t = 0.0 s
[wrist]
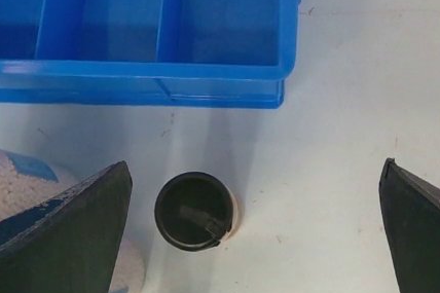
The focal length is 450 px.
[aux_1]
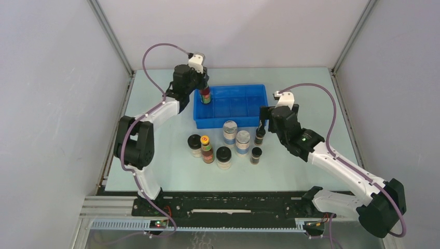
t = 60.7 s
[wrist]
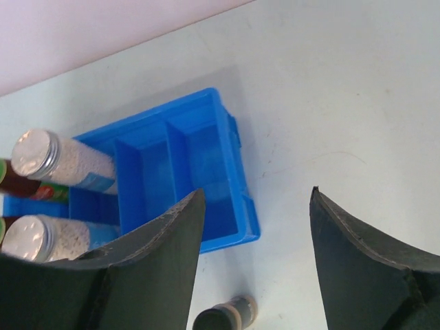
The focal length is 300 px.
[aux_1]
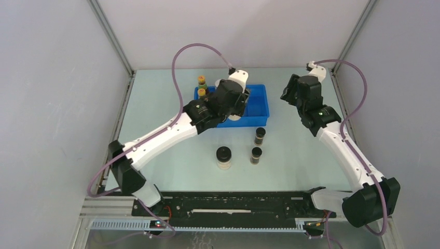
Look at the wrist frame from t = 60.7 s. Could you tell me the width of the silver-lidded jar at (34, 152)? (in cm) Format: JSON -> {"result_cm": 6.0}
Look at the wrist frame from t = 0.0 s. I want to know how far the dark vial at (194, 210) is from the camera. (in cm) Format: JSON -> {"result_cm": 23.0}
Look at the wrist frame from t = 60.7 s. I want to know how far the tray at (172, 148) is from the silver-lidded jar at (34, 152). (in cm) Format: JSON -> {"result_cm": 15.6}
